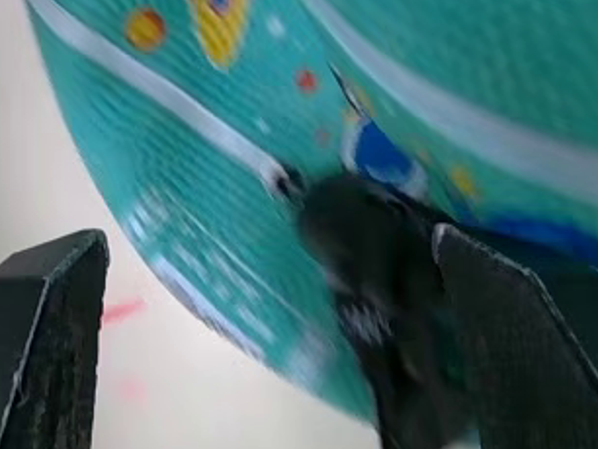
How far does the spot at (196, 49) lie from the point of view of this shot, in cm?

15.6 cm.

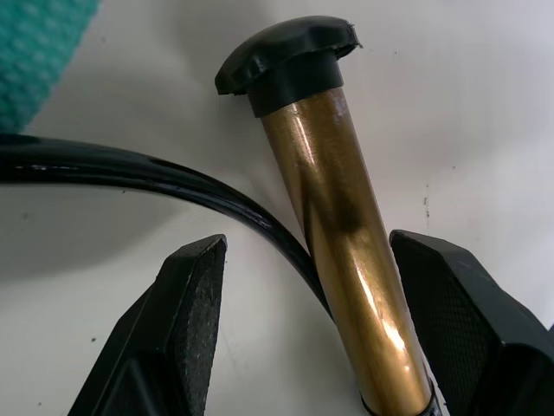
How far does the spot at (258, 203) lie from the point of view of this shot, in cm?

13.1 cm.

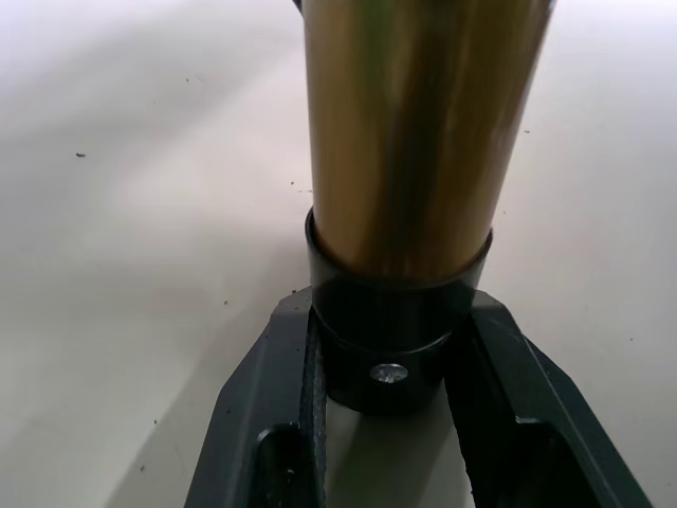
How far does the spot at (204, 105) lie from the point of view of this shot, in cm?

15.7 cm.

